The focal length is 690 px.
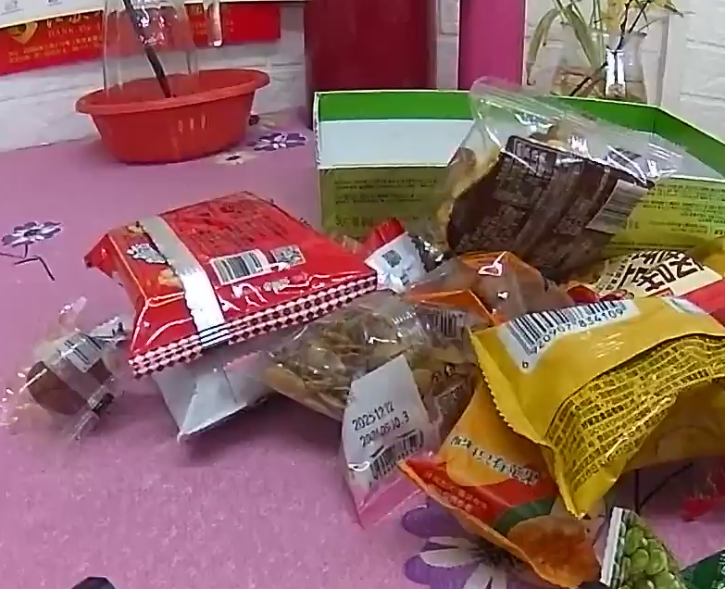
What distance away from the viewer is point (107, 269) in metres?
0.293

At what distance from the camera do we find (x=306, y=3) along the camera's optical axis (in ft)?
2.158

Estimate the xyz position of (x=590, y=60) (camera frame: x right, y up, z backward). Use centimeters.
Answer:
(24.2, 26.0, -68.8)

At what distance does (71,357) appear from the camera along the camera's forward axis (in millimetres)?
239

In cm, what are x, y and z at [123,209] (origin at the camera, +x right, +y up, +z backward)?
(-17.7, 6.8, -49.6)

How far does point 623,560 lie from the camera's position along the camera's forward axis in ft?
0.558

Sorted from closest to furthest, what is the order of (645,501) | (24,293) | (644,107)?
(645,501)
(24,293)
(644,107)

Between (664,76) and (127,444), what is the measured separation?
80.4 centimetres

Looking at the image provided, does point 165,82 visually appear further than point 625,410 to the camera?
Yes

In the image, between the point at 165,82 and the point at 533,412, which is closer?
the point at 533,412

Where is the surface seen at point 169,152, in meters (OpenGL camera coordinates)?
(-0.169, 0.131, -0.594)

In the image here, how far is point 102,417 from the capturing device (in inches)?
10.49

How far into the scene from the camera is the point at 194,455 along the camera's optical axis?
0.807 feet

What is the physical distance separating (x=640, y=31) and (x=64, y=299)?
631 mm

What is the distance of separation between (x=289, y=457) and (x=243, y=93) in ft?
1.391

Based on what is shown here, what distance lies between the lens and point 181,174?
56.7cm

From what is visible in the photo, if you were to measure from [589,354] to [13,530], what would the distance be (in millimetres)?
199

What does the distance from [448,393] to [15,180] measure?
21.50 inches

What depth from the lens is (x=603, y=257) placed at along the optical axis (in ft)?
1.065

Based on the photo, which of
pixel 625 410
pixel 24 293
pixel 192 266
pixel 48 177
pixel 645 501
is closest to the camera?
pixel 625 410

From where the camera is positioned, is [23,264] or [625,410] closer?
[625,410]

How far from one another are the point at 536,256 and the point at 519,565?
0.147 metres

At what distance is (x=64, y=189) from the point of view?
557mm
